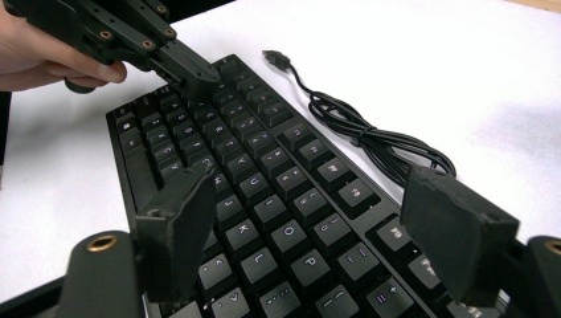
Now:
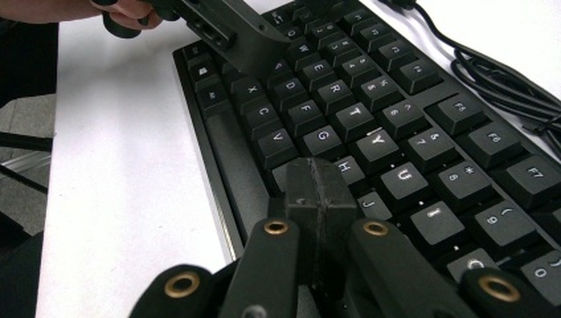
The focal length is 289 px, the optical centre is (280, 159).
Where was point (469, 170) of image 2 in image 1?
[295, 172]
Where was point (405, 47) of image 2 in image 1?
[270, 96]
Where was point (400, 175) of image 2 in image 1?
[252, 181]
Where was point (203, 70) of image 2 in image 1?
[126, 125]
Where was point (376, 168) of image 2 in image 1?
[238, 180]
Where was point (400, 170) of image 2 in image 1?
[252, 178]
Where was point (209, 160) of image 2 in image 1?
[125, 190]
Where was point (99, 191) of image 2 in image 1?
[37, 227]
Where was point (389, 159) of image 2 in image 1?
[247, 173]
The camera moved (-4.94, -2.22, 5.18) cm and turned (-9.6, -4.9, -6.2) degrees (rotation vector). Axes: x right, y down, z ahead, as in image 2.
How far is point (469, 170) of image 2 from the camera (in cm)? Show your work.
Same point in image 1: (295, 172)
Lens distortion: small
With the camera's turn undone = (295, 172) rotated by (9.6, 4.9, 6.2) degrees = (321, 126)
Shift in x = 321 - 469 = -148 px
Pixels from centre = 321 - 280 = 41 px
Depth = (focal length * move right - pixels from centre * move ahead) / shift = (289 * (-4.94) - 41 * 5.18) / (-148) = (-1427.66 - 212.38) / (-148) = -1640.04 / (-148) = 11.1 cm
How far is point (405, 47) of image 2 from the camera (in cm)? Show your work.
Same point in image 1: (270, 96)
Lens distortion: small
With the camera's turn undone = (270, 96) rotated by (9.6, 4.9, 6.2) degrees = (305, 43)
Shift in x = 305 - 405 = -100 px
Pixels from centre = 305 - 280 = 25 px
Depth = (focal length * move right - pixels from centre * move ahead) / shift = (289 * (-4.94) - 25 * 5.18) / (-100) = (-1427.66 - 129.5) / (-100) = -1557.16 / (-100) = 15.6 cm
